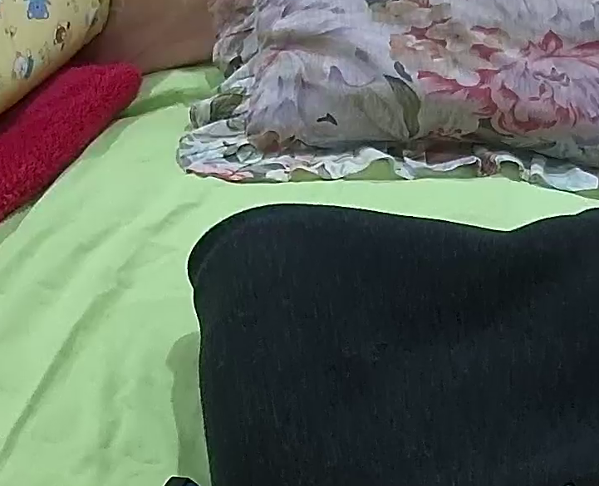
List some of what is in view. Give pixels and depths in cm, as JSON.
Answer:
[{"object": "floral pillow", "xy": [447, 52], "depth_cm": 38.3}, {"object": "folded dark pants", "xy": [456, 401], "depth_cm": 14.0}]

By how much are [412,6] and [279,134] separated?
156mm

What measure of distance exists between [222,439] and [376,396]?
46 mm

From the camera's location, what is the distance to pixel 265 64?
435 mm

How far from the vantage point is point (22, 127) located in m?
0.423

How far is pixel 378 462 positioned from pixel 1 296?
0.871ft

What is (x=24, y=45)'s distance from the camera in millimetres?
415

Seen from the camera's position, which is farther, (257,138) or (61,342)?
(257,138)

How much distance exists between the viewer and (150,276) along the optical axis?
29.1 centimetres

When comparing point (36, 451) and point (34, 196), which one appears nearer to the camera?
point (36, 451)

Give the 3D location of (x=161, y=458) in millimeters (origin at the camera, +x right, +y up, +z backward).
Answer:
(-58, -83, -187)

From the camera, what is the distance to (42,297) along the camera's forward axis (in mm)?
279

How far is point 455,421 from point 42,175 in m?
0.392

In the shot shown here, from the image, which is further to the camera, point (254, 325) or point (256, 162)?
point (256, 162)

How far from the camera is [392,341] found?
158 mm

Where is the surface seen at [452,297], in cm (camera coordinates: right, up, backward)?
(5.2, -1.8, -16.9)

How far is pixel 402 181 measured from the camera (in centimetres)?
37.3

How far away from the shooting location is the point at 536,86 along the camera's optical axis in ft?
1.195
